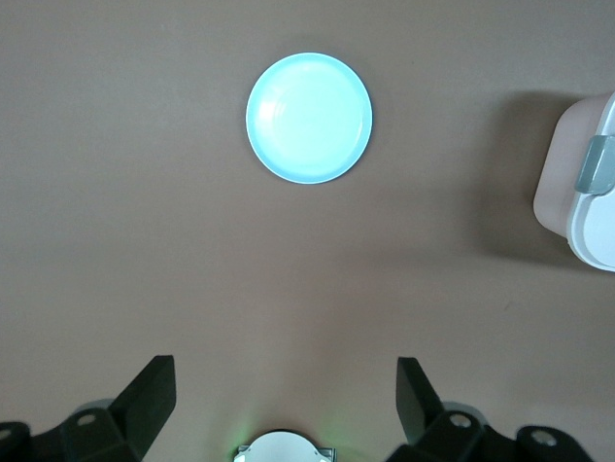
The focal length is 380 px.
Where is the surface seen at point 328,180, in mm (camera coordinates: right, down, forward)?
(33, -78, 585)

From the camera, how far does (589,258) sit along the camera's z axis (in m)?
0.449

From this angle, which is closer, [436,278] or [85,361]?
[436,278]

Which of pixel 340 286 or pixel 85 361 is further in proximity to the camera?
pixel 85 361

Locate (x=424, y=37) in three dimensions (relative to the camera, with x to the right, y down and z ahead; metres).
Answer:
(0.165, -0.274, 0.532)

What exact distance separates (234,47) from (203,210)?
0.248m

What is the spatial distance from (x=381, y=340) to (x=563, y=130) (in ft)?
1.376

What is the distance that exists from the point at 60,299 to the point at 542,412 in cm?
88.3

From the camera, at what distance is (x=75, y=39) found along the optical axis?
552 millimetres

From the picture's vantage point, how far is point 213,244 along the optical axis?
0.618 metres

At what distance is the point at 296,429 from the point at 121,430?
66.7 cm

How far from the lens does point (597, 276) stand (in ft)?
1.979

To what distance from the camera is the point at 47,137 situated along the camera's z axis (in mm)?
588

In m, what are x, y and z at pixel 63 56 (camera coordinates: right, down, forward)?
(-0.362, -0.258, 0.559)

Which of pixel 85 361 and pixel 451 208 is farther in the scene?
pixel 85 361

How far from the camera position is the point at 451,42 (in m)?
0.531

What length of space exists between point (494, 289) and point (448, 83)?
0.335 m

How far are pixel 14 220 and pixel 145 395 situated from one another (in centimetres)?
66.7

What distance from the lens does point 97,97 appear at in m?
0.570

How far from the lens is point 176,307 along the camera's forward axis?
64.9 centimetres

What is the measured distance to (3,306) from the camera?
663mm
